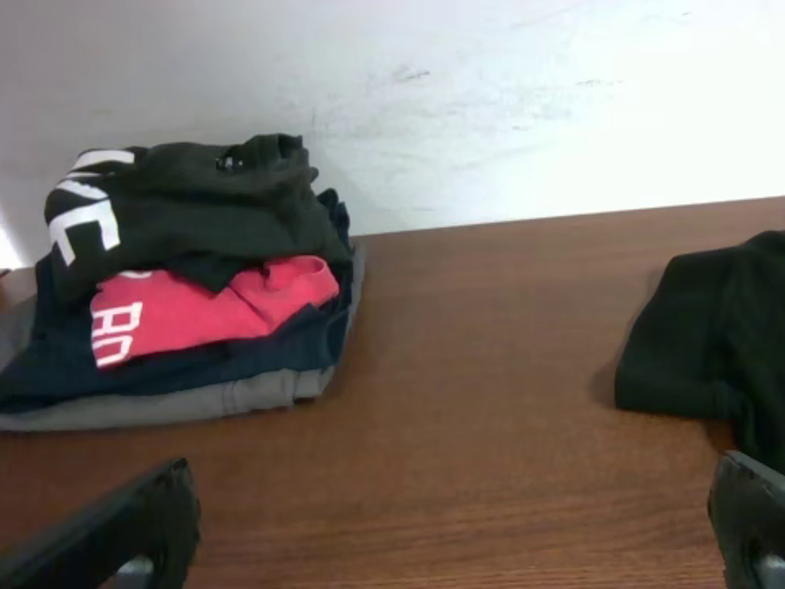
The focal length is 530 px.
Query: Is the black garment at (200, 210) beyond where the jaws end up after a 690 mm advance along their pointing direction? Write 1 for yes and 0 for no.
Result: 0
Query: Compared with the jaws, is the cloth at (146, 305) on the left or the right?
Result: Left
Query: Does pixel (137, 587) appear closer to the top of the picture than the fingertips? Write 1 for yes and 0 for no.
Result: 0
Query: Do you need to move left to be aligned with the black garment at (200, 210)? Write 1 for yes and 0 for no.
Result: 1
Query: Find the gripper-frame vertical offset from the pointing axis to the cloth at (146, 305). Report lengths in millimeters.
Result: 91 mm down
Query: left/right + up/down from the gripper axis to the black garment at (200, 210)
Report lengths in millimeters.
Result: 185 mm to the left / 39 mm down
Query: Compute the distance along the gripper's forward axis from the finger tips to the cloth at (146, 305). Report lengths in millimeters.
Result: Approx. 248 mm
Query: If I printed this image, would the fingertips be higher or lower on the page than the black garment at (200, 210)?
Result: Lower
